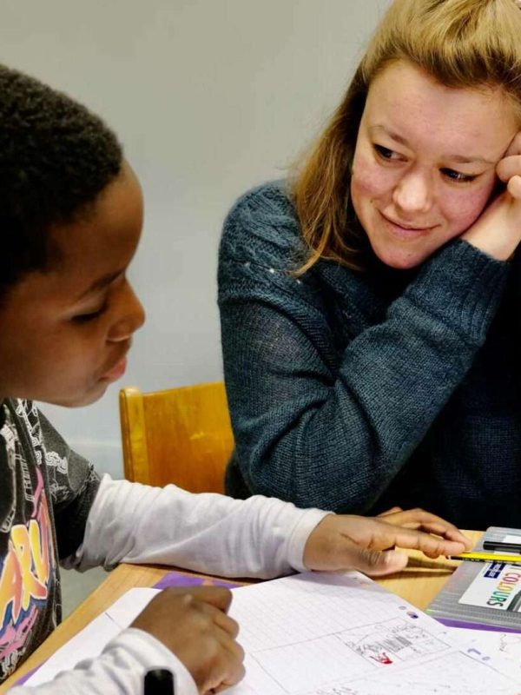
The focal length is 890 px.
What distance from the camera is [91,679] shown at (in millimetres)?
626

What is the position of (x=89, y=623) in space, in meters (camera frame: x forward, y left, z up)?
(0.83, 0.16, -0.26)

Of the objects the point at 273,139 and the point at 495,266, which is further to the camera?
the point at 273,139

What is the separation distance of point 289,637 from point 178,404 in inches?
27.8

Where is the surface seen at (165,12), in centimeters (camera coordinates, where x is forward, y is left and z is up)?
(227, 24, 85)

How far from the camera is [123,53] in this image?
233cm

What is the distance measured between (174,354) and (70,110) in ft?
6.17

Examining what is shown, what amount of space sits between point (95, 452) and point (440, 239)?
5.60 ft

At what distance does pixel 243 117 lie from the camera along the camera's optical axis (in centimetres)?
230

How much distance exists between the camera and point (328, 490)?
107cm

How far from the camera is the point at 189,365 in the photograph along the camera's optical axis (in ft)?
8.16

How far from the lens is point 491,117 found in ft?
3.39

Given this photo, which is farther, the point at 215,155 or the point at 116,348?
the point at 215,155

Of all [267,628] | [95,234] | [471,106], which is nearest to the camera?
[95,234]

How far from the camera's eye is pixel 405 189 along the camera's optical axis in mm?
1057

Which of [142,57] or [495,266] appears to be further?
[142,57]

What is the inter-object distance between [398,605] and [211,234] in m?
1.66

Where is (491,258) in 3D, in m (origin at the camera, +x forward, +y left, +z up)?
(1.12, -0.29, 0.11)

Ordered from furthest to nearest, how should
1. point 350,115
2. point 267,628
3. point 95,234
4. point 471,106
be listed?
point 350,115 → point 471,106 → point 267,628 → point 95,234

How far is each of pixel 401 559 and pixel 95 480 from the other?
0.37 meters

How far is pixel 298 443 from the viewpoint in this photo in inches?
42.4

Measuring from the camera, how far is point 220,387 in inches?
60.1

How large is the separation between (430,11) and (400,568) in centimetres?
65
